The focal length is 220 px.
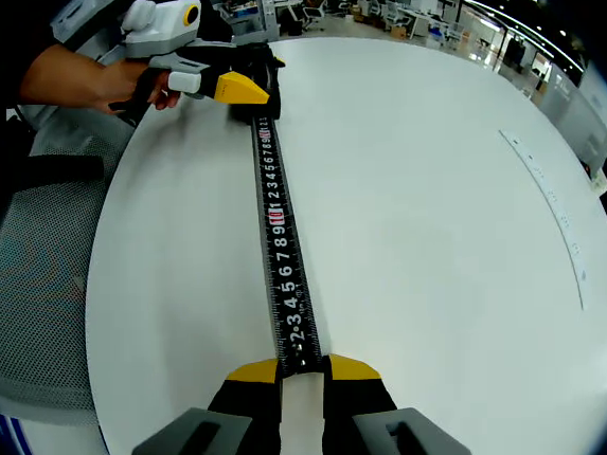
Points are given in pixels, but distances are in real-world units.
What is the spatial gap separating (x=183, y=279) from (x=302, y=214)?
104 mm

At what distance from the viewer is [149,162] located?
22.0cm

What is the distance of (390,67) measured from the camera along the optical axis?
11.67 inches

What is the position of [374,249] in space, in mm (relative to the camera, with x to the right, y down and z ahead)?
(50, 15, 152)

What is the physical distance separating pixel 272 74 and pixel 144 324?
0.260m

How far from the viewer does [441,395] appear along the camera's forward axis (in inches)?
3.90

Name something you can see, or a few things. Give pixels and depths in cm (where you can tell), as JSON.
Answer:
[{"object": "mesh chair", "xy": [24, 285]}, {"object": "blade", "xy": [277, 233], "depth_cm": 13.6}]

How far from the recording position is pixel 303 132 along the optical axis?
8.34 inches

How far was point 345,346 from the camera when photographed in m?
0.123

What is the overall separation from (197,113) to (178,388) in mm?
313

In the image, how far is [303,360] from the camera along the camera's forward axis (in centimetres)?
10.0

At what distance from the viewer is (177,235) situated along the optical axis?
168 mm

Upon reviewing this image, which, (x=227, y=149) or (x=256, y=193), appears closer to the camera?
(x=256, y=193)

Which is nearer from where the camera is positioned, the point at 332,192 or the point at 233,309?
the point at 233,309

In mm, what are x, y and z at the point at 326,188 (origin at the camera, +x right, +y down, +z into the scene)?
(19, -31, 177)

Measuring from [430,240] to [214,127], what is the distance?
252mm

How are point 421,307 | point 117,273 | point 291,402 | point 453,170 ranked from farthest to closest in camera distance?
point 453,170, point 117,273, point 421,307, point 291,402

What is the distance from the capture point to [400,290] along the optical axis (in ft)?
0.450
